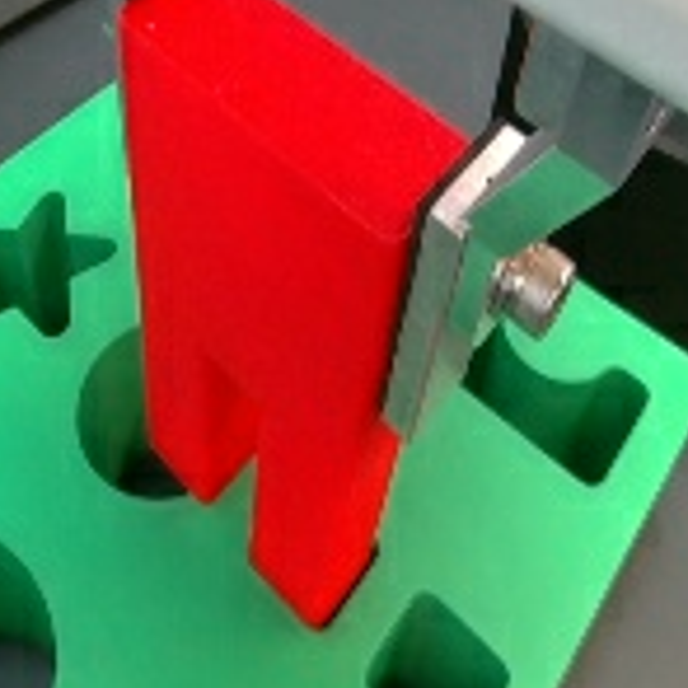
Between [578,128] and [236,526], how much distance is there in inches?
5.09

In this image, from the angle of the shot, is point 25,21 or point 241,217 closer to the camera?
point 241,217

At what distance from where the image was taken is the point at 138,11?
0.438 feet

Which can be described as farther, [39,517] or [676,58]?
[39,517]

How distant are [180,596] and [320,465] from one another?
0.06 meters

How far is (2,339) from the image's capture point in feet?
0.73

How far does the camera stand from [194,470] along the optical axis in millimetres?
192

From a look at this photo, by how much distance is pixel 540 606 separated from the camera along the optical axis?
0.19 metres

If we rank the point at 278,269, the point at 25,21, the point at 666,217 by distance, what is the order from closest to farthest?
the point at 278,269 < the point at 666,217 < the point at 25,21

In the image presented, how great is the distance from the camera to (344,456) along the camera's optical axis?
0.14 meters

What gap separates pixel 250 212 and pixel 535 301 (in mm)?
49

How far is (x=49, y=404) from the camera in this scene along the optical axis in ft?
0.69

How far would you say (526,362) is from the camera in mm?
239

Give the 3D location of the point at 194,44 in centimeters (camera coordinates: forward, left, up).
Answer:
(13.1, 2.7, 4.0)

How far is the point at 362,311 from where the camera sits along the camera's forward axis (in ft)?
0.40

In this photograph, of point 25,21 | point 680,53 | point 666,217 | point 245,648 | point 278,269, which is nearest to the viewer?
point 680,53

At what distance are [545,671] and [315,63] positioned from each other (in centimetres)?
12.4

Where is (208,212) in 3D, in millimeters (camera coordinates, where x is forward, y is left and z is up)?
(138, 26, 19)

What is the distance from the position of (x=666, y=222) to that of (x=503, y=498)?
0.13 m

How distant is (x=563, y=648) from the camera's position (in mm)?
189

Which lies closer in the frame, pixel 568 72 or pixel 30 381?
pixel 568 72

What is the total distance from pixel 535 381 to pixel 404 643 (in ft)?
0.25

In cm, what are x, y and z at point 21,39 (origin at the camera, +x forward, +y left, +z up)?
(40.3, 18.4, 13.1)
